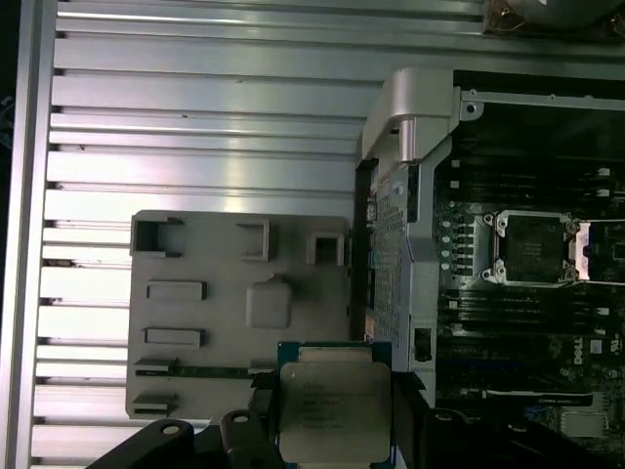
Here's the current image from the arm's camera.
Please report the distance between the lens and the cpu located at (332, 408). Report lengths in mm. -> 143 millimeters.
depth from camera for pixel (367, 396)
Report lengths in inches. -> 6 inches.
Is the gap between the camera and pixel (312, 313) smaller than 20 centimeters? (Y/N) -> N.
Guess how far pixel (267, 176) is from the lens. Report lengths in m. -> 0.40 meters.
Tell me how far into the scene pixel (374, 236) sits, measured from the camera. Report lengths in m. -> 0.36 meters.
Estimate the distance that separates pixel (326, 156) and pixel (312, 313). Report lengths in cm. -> 16 centimeters.
